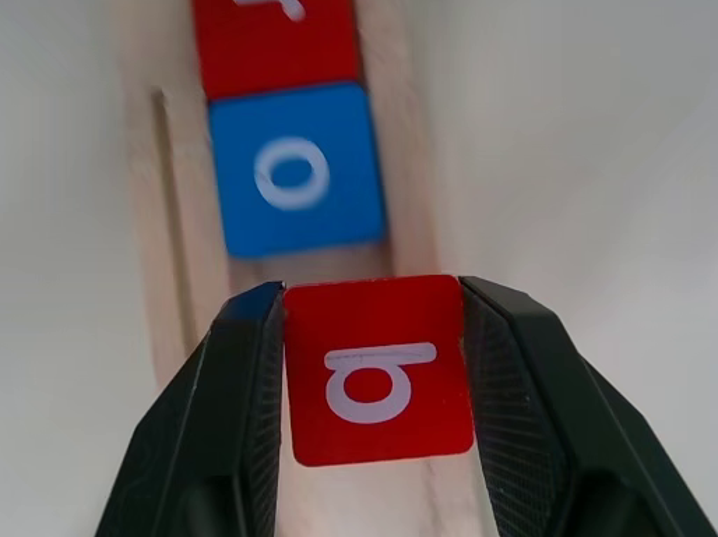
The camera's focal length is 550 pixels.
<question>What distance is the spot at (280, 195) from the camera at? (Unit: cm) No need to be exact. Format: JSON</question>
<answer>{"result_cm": 11}</answer>
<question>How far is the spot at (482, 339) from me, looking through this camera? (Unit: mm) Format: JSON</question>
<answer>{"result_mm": 88}</answer>
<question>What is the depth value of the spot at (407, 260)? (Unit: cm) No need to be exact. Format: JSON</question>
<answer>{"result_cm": 12}</answer>
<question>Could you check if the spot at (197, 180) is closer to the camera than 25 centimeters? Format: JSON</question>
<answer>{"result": true}</answer>
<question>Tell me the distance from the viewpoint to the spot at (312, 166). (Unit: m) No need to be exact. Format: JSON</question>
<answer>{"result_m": 0.11}</answer>
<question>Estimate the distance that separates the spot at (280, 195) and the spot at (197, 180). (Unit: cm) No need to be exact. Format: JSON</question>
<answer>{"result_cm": 2}</answer>
